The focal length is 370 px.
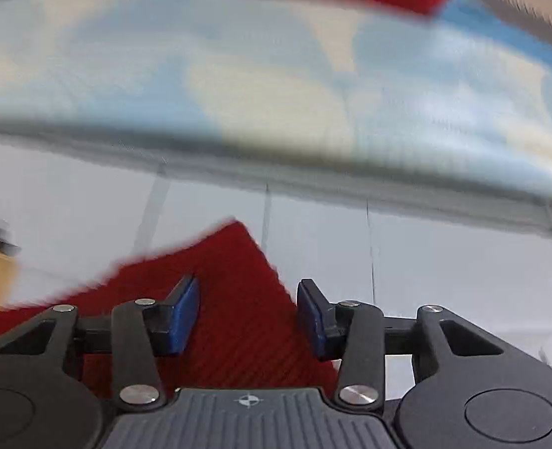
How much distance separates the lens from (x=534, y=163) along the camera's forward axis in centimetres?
29.4

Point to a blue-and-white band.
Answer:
(253, 77)

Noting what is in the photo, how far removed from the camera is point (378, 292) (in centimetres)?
20.5

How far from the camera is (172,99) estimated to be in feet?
0.813

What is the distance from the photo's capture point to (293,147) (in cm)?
25.1

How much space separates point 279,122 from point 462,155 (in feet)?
0.503

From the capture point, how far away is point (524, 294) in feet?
0.727

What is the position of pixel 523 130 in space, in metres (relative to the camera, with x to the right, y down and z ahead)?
(0.268, -0.094, 0.327)

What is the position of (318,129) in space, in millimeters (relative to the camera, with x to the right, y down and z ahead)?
(30, -67, 257)

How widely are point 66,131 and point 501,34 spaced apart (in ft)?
2.190

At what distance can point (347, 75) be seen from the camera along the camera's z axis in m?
0.309

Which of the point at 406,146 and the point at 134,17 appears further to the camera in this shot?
the point at 134,17

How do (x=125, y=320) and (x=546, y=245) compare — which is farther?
(x=546, y=245)

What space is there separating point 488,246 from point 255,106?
7.82 inches

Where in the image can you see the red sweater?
(239, 263)

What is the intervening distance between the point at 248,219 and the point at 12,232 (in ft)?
0.459

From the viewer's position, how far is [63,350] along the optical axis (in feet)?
0.221

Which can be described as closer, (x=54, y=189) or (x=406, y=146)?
(x=54, y=189)

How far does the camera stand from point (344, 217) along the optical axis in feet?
0.757
